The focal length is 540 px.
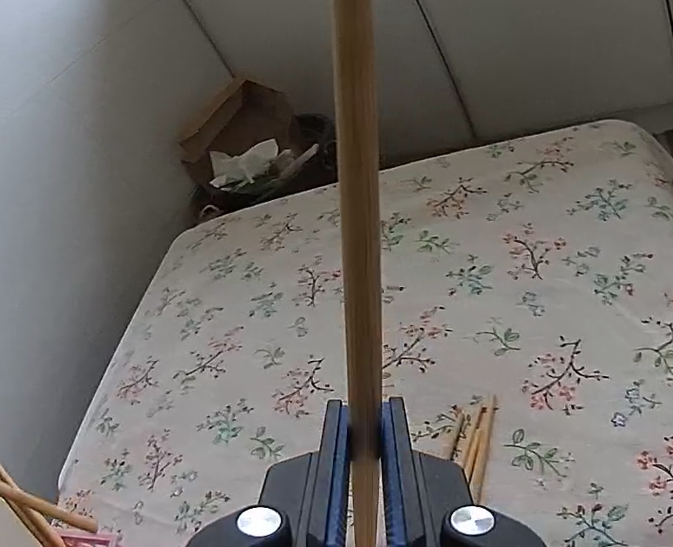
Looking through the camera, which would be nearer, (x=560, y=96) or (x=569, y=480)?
(x=569, y=480)

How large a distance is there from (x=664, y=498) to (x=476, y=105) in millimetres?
809

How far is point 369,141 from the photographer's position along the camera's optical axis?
0.081 meters

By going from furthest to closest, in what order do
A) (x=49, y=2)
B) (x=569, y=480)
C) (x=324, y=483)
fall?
(x=49, y=2)
(x=569, y=480)
(x=324, y=483)

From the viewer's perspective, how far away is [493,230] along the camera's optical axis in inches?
17.28

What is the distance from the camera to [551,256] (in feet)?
1.275

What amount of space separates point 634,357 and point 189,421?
366 mm

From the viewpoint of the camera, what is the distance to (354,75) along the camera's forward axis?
2.92 inches

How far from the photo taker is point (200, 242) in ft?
2.178

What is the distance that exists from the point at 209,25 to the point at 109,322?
594mm

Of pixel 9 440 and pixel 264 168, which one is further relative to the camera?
pixel 264 168

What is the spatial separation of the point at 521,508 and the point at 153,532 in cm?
29.0

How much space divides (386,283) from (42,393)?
46.6cm

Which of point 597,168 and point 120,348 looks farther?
point 120,348

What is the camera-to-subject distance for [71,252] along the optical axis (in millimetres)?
674

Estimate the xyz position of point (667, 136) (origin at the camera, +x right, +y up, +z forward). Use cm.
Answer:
(61.3, 26.2, 84.0)

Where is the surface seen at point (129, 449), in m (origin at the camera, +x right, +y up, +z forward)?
(-0.199, -0.166, 0.466)

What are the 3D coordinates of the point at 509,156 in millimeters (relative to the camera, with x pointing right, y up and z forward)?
(167, 114, 492)

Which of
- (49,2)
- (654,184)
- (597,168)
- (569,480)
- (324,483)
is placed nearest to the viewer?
(324,483)

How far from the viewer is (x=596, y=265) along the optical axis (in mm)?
362

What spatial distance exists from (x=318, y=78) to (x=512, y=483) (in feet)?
2.790

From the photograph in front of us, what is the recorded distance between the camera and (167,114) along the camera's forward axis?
85.6 cm

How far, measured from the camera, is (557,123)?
2.916 feet
